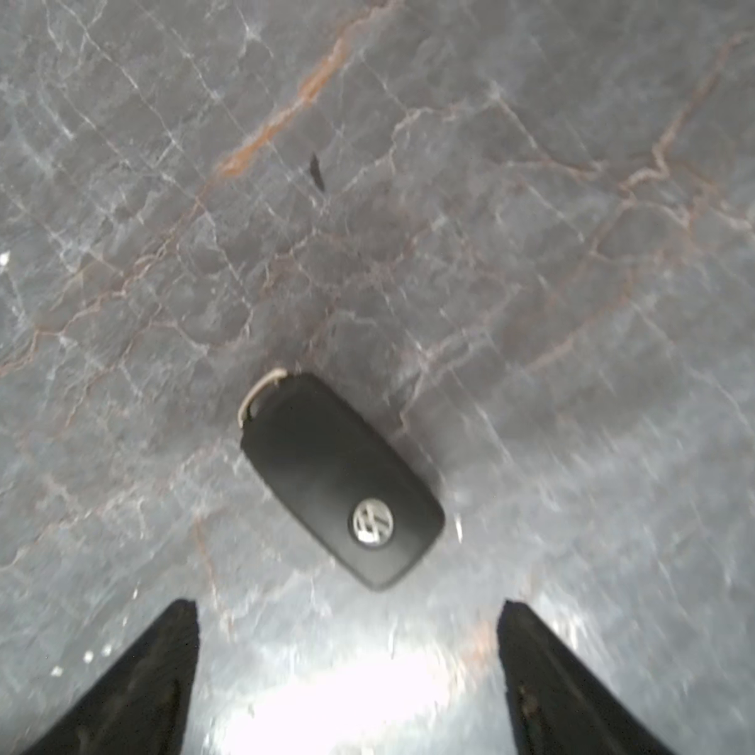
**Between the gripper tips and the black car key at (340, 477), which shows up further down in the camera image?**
the gripper tips

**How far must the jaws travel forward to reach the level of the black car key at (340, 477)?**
0.035 metres

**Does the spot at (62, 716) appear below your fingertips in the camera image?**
yes

